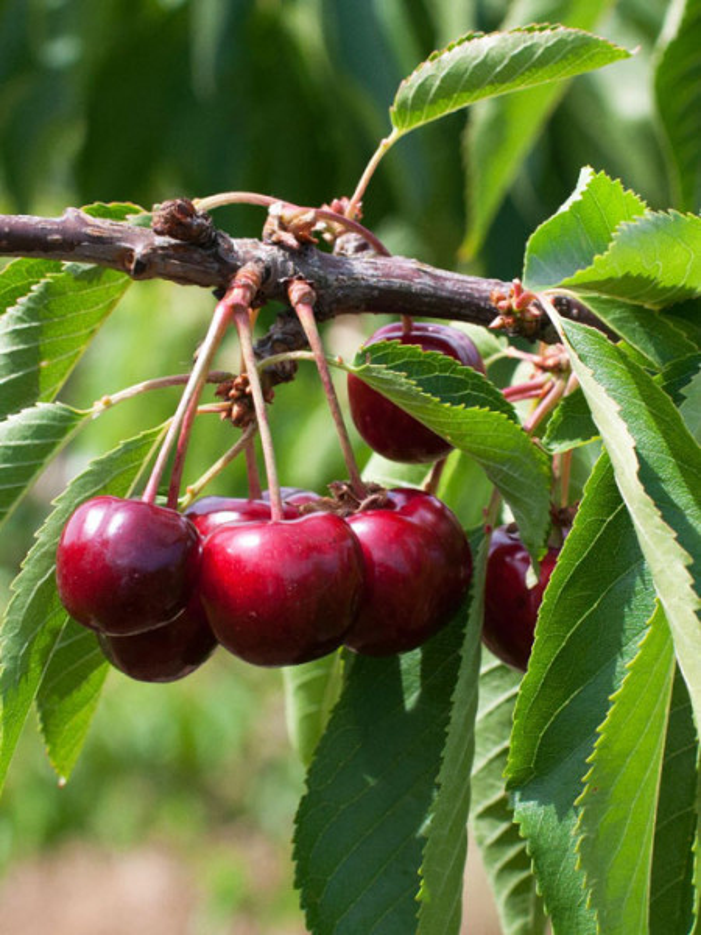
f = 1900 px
the cherry located at 281,588 distance from lens ... 29 cm
the green leaf located at 577,689 depth estimate ... 27 cm
viewer distance to the red cherry located at 408,572 ... 30 cm
the cherry stem located at 317,346 camera distance ... 30 cm
the spot at 396,423 depth value ... 33 cm
